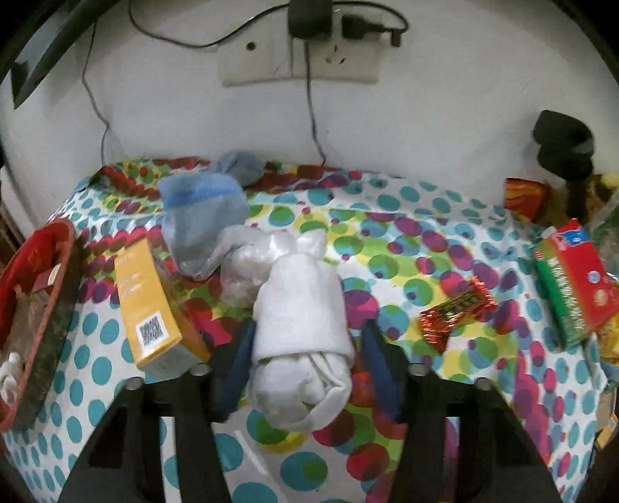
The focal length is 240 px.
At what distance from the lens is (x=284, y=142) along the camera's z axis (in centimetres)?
25.5

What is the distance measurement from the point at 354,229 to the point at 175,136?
0.912 feet

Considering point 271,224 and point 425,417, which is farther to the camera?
point 271,224

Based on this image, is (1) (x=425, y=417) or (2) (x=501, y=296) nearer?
(1) (x=425, y=417)

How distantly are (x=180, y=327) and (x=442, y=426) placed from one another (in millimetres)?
113

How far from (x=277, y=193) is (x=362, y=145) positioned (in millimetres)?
111

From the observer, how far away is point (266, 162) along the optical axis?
0.275 metres

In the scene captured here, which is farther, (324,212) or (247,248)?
(324,212)

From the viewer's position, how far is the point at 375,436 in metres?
0.101

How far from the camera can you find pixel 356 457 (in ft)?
0.306

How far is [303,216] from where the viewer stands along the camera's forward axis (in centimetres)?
21.5

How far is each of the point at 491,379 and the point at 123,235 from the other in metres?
0.365

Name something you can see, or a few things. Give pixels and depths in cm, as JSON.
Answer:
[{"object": "yellow box", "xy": [149, 305], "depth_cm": 10.0}, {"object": "rolled white sock", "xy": [300, 329], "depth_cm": 9.2}, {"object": "blue sock", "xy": [201, 220], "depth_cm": 13.7}]

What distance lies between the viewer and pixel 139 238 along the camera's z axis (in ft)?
0.688

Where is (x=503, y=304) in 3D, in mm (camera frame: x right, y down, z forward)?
(149, 32, 136)

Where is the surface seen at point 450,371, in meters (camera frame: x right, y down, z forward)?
(0.090, 0.069, 0.120)

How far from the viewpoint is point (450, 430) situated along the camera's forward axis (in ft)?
0.312

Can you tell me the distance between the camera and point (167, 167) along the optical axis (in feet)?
0.937
